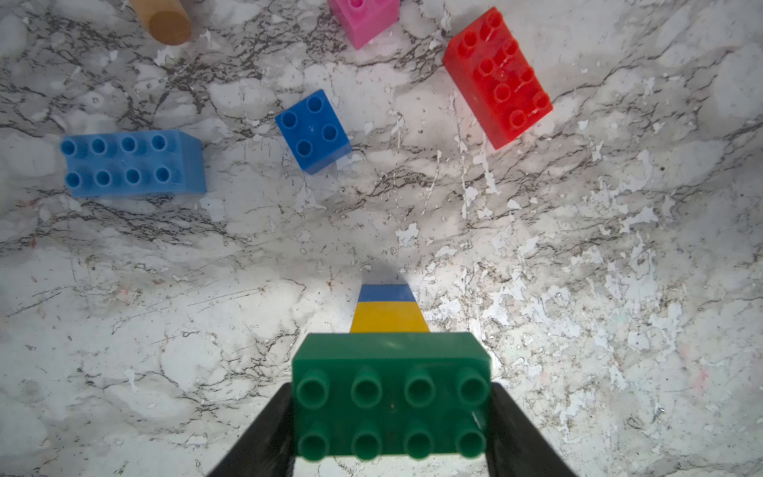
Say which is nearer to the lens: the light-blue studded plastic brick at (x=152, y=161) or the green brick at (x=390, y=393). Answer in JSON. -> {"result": "green brick"}
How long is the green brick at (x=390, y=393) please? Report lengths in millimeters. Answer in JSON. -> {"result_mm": 55}
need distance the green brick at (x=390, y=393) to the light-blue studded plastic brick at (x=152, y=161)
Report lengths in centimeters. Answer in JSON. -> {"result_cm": 16.9}
